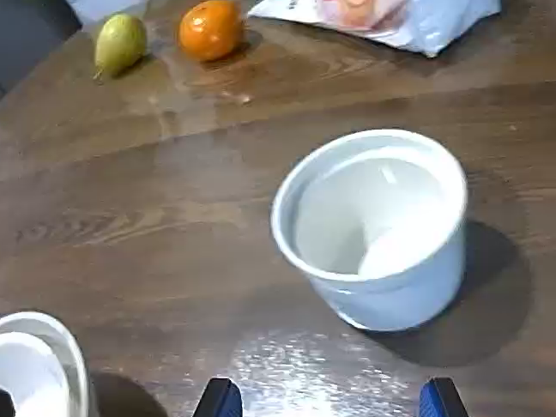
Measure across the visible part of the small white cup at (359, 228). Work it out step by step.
Actual size: about 8.1 cm
Edge pixels: (271, 224), (462, 234)
Size in the image = sqrt((462 - 271)^2 + (234 - 224)^2) = 191 px
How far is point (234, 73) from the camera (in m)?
0.437
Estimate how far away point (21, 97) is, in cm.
59.9
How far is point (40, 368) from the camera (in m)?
0.245
